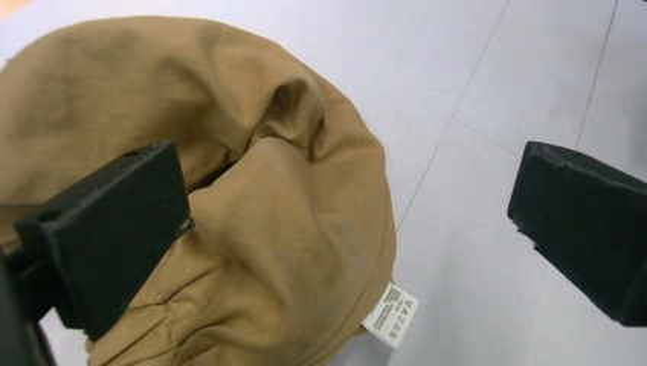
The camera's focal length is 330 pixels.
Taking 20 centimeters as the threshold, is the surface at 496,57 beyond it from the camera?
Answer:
yes
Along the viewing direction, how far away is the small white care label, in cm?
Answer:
14.4 centimeters
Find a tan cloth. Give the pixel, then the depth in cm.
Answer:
252,189, 13.2 centimeters
